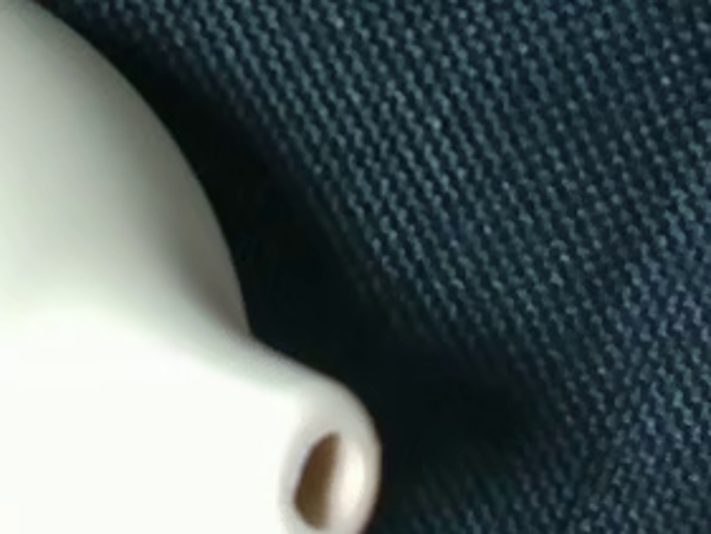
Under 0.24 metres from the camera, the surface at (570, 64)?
Yes.
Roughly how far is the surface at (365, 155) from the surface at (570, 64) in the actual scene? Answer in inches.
0.9 inches.
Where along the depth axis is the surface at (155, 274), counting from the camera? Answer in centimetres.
11.5 centimetres.
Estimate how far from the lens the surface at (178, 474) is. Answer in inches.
4.3 inches.
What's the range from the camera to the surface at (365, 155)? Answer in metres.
0.160 metres.
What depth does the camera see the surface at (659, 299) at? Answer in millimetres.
164 millimetres.
